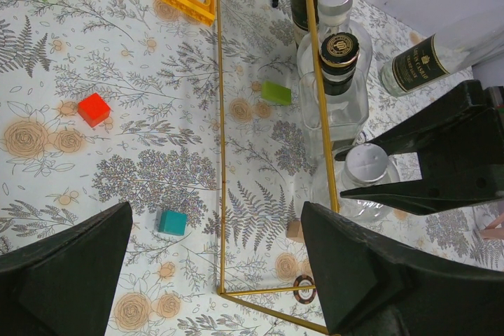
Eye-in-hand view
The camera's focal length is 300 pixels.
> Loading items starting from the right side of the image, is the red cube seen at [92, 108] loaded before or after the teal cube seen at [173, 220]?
After
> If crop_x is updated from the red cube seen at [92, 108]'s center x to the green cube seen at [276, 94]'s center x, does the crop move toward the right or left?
Right
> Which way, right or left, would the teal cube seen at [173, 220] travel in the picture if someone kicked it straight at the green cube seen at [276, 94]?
Right
